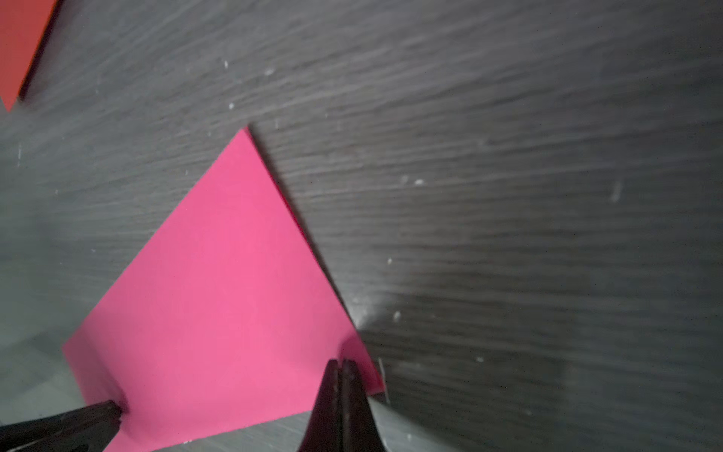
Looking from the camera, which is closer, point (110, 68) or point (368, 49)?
point (368, 49)

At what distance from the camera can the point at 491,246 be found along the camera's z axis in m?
0.070

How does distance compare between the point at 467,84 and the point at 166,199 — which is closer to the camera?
the point at 467,84

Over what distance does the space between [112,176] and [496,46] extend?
0.187 metres

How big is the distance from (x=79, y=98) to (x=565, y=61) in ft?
0.722

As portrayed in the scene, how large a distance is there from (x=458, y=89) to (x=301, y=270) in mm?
75

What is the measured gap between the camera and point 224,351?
12.4cm

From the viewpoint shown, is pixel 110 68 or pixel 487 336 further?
pixel 110 68

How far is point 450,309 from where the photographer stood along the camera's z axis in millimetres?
78

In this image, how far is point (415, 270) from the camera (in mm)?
80

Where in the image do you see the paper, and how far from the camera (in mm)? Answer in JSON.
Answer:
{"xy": [218, 294], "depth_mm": 118}

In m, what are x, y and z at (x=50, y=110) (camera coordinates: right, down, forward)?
(-0.188, -0.070, 0.158)

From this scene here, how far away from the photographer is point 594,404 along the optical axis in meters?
0.066

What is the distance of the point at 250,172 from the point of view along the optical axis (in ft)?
0.325

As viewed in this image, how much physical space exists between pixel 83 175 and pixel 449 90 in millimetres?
209

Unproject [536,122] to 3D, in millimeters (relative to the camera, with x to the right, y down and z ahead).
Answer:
(45, -24, 61)

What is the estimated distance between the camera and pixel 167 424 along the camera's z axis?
0.163 m

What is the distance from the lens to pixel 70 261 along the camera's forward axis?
0.187 metres
